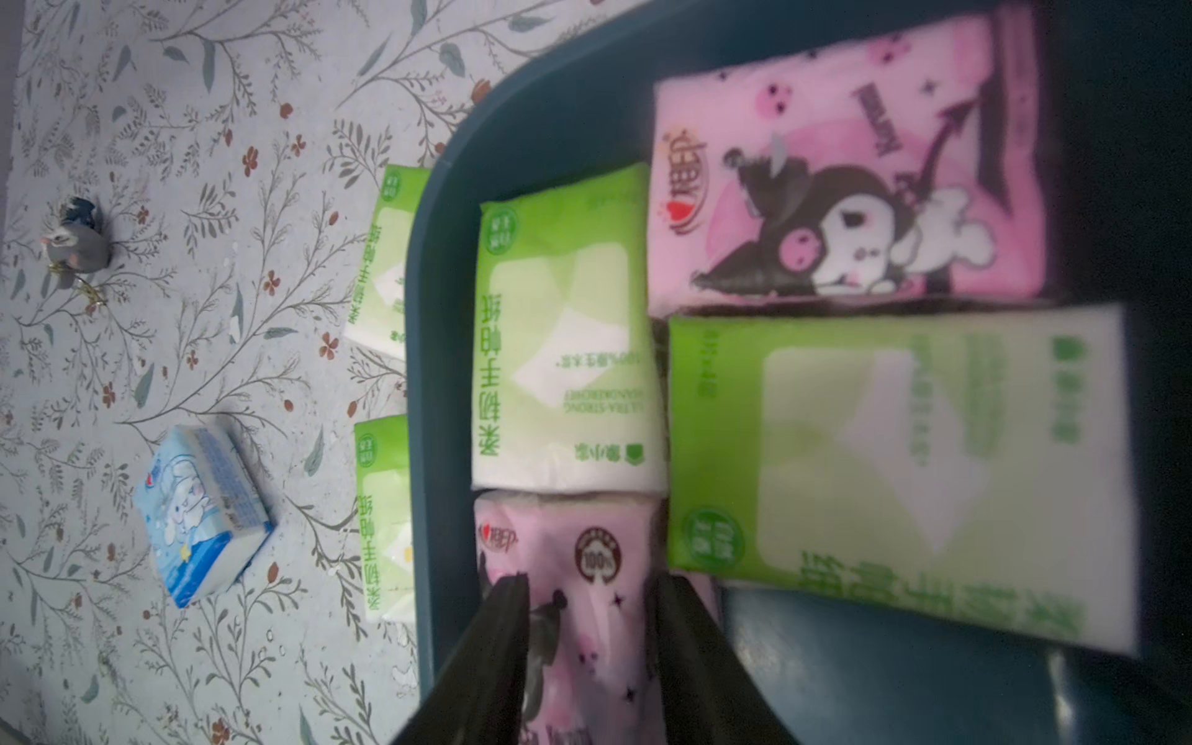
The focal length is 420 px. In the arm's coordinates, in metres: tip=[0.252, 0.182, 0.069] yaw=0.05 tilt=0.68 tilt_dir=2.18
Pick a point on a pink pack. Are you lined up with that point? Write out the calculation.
Pink pack: pixel (549, 529)
Where the gripper would land if it went straight down: (593, 602)
Offset right in the image ≈ -0.008 m
Offset up in the image ≈ 0.016 m
Image right, in the arm's axes = (cos(yaw), sin(yaw)) = (cos(0.05), sin(0.05)) = (0.999, 0.050)
Image up, in the arm's axes = (-sin(yaw), cos(yaw)) = (-0.050, 0.999)
Move = offset right * image right + offset up * image up = -0.008 * (0.999, 0.050) + 0.016 * (-0.050, 0.999) = (-0.009, 0.016) m
Target = tip + move = (0.252, 0.182) + (-0.009, 0.016) = (0.243, 0.198) m
Distance to move = sqrt((-0.009)^2 + 0.016^2) = 0.018 m
Lined up (within 0.02 m)? 0.018 < 0.02, so yes
